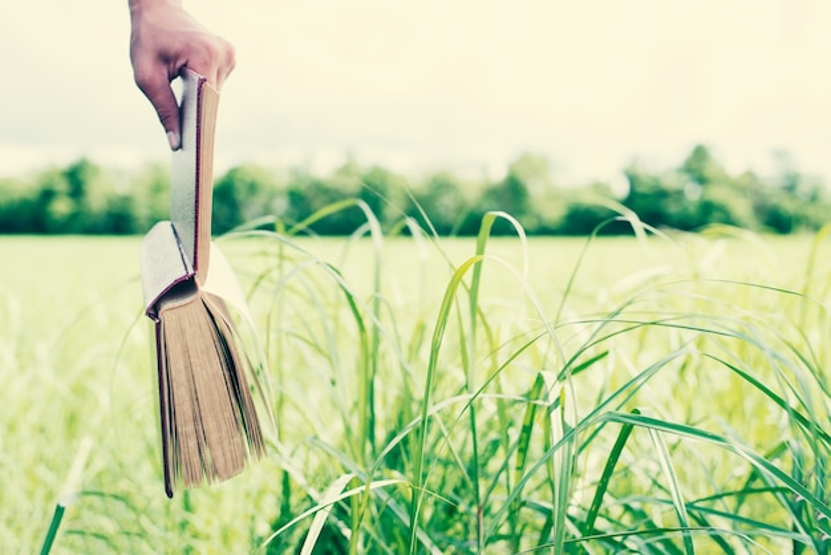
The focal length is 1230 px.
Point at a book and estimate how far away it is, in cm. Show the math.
Pixel: (197, 320)
Edges: (185, 73), (205, 483)
Span in the image = √((205 - 185)² + (483 - 73)²) = 410 px
True span ≈ 27.0 cm
Distance = focal length × true span / span in the image = 1230 × 27.0 / 410 = 81.0 cm
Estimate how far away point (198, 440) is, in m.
0.82
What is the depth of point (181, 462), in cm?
81.4
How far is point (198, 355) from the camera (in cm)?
80.7
